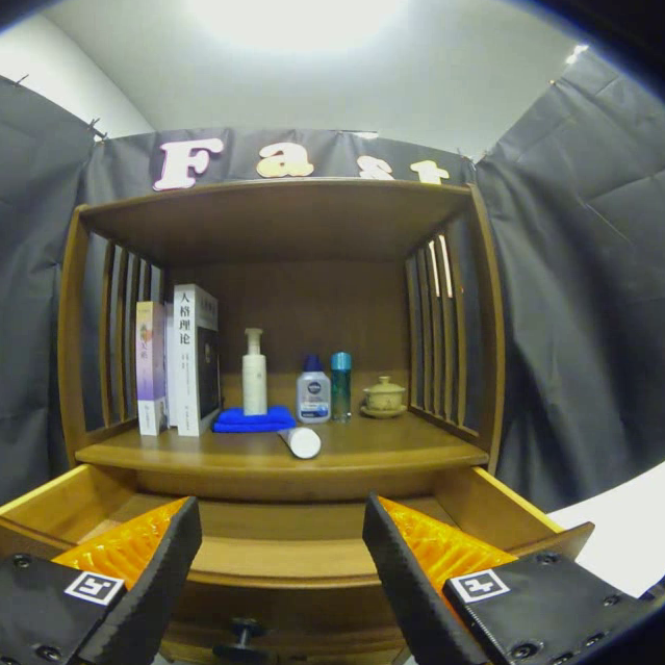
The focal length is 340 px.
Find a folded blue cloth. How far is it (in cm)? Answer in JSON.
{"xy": [251, 421], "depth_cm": 55.0}
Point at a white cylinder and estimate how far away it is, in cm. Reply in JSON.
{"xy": [300, 441], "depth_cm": 39.7}
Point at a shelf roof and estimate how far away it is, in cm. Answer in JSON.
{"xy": [279, 214], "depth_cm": 45.2}
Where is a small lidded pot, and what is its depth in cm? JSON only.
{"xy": [383, 398], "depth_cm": 60.5}
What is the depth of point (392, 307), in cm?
68.9
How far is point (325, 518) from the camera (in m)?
0.436
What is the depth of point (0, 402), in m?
0.681
